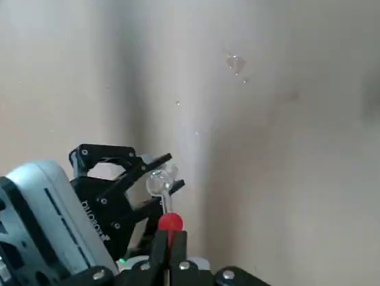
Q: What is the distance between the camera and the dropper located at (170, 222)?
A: Somewhere near 162 mm.
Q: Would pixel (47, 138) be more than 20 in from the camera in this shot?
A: Yep
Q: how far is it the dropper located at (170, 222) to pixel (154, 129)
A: Looks like 364 mm.
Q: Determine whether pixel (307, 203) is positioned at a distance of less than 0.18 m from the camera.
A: Nope
